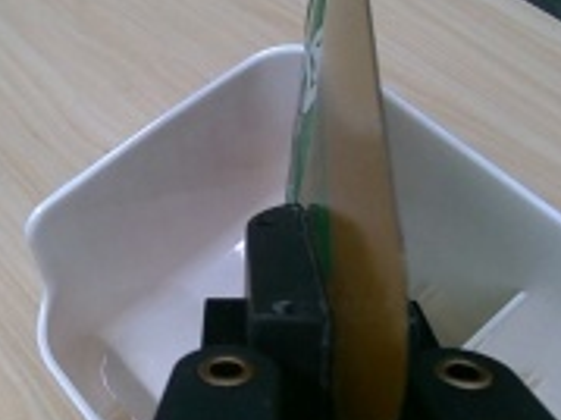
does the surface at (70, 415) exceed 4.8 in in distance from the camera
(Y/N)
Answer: Y.
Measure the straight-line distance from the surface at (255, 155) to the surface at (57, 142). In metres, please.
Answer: About 0.115 m apart.
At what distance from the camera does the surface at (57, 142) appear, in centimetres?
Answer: Maybe 33.4 cm.
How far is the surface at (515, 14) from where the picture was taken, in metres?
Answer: Estimated at 0.392 m.
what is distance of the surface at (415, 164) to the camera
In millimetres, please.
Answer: 248 mm.
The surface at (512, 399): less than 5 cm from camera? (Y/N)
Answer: N.
